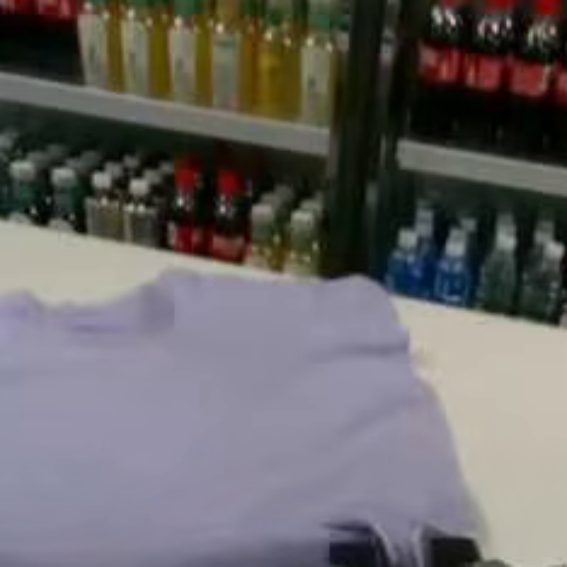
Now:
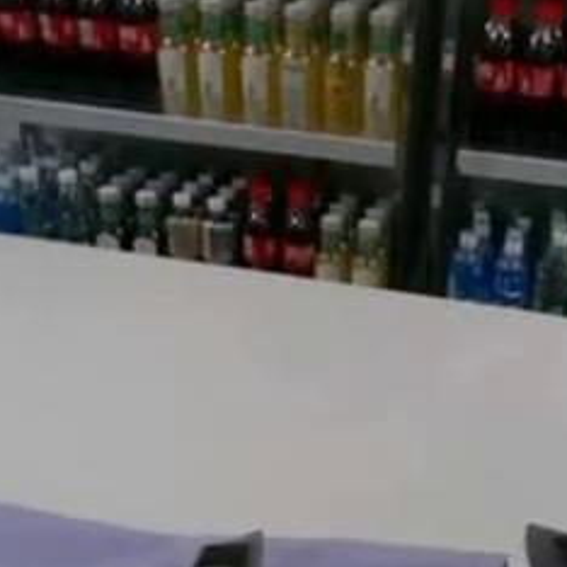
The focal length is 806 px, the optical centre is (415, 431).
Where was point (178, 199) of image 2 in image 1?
[98, 180]
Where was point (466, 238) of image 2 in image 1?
[406, 236]
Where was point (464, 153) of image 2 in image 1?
[405, 146]
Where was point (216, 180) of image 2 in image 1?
[143, 162]
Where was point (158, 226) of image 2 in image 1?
[76, 207]
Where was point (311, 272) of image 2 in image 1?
[241, 263]
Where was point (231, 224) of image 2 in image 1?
[155, 209]
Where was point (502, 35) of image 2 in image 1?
[449, 21]
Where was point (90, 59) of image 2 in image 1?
[3, 21]
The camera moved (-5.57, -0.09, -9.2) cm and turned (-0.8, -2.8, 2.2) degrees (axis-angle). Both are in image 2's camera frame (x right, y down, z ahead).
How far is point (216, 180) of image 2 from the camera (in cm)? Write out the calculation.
Same point in image 1: (143, 162)
Lens distortion: small
Without the rotation = (143, 162) rotated by (0.8, 2.8, -2.2) degrees = (175, 163)
Disparity in x = 175 − 216 = -41 px
Pixels from centre = 175 − 415 = -240 px
Depth = (focal length × move right − pixels from centre × move ahead) / disparity = (806 × (-5.57) − (-240) × (-9.2)) / (-41) = (-4489.42 − 2208) / (-41) = -6697.42 / (-41) = 163.4 cm
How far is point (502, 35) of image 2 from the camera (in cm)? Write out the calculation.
Same point in image 1: (449, 21)
Lens distortion: small
Without the rotation = (449, 21) rotated by (0.8, 2.8, -2.2) degrees = (473, 4)
Disparity in y = 4 − 35 = -31 px
Pixels from centre = 4 − 431 = -427 px
Depth = (focal length × move down − pixels from centre × move ahead) / disparity = (806 × (-0.09) − (-427) × (-9.2)) / (-31) = (-72.54 − 3928.4) / (-31) = -4000.94 / (-31) = 129.1 cm
